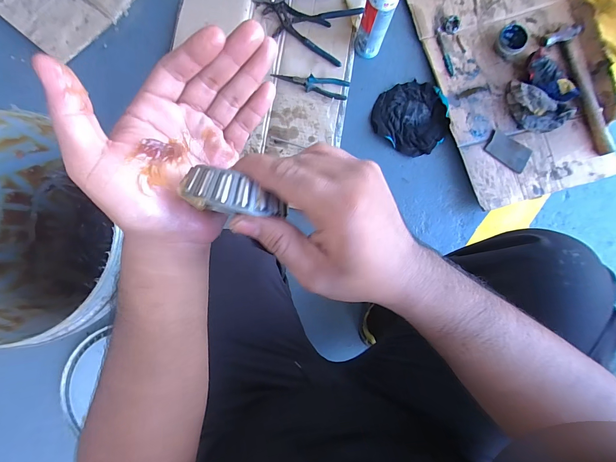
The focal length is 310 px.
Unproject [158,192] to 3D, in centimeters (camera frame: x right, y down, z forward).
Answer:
(-9.4, -2.4, 19.3)

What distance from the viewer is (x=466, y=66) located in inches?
31.93

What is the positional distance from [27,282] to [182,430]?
506 mm

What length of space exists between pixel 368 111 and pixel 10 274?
0.82 m

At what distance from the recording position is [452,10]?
82.5 cm

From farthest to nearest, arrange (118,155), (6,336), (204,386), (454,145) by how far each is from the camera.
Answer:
(454,145) > (6,336) > (204,386) > (118,155)

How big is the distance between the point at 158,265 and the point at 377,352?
1.180 ft

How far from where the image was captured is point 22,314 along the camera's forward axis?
0.48m

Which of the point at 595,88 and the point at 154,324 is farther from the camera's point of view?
the point at 595,88

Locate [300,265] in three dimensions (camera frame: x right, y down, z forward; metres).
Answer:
(-0.004, 0.021, 0.183)

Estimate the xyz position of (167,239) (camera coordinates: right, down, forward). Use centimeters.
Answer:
(-9.5, 0.6, 20.6)

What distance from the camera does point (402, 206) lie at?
770 mm

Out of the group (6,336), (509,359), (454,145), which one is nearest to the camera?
(509,359)

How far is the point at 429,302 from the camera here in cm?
20.6

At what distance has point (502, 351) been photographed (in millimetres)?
216

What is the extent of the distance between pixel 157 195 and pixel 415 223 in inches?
27.09

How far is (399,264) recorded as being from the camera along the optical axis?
0.19 meters

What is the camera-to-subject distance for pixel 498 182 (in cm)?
77.6

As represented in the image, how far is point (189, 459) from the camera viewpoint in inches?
11.24

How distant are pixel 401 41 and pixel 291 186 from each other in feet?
2.81

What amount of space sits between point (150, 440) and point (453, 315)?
25.2 cm

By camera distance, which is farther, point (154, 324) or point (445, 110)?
point (445, 110)
